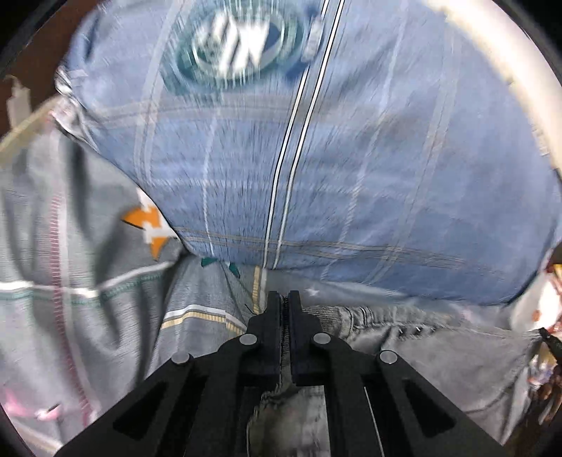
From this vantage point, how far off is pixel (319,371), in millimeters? ~64 millimeters.
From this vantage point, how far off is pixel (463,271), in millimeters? ~289 millimeters.
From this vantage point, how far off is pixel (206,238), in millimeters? ~265 millimeters.
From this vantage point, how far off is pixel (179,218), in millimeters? ~242 millimeters.
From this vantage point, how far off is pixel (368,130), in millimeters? ~184 millimeters.
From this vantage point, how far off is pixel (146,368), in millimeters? ~158 millimeters.
